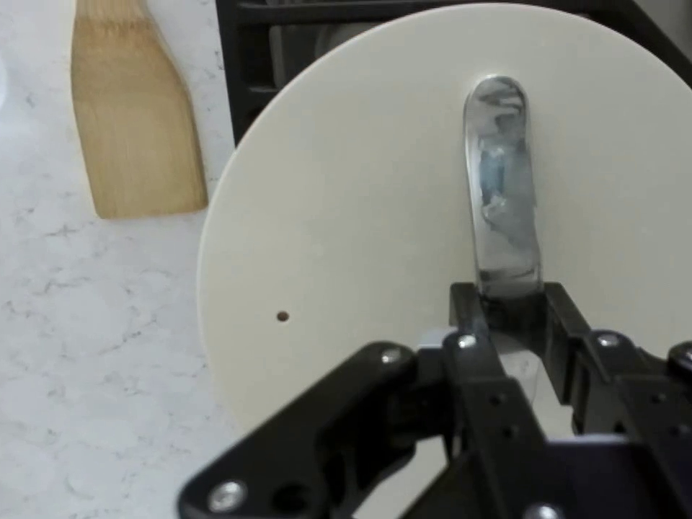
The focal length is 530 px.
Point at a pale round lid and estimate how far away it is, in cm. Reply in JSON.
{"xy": [338, 249], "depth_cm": 17.7}
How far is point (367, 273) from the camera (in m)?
0.180
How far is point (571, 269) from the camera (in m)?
0.182
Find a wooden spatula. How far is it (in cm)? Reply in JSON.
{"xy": [133, 109], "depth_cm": 27.8}
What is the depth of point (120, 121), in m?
0.279
